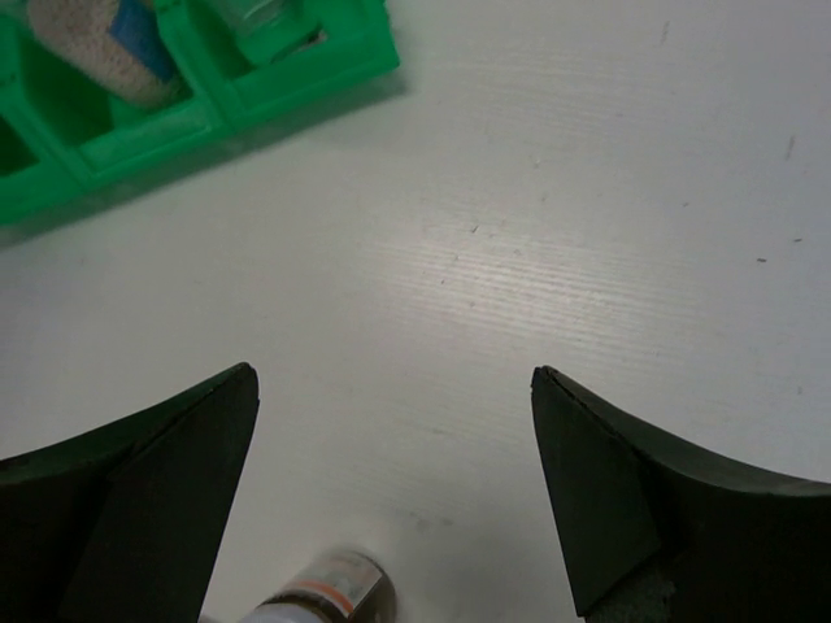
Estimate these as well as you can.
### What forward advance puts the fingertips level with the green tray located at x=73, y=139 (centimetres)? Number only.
23.4

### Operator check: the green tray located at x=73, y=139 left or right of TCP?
left

